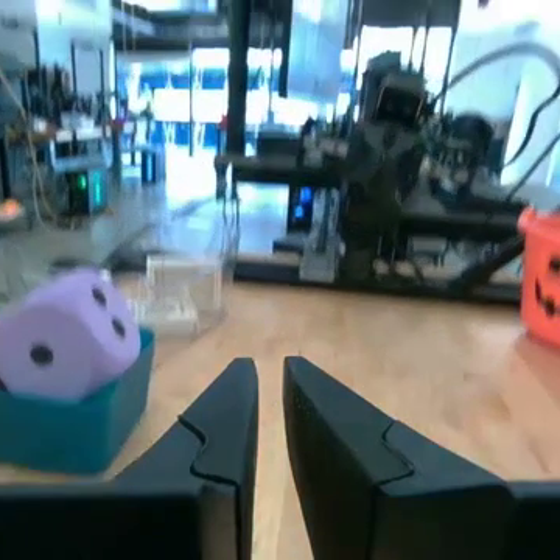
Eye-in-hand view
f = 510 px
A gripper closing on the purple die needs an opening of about 11 cm.
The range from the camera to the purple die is 34 cm.
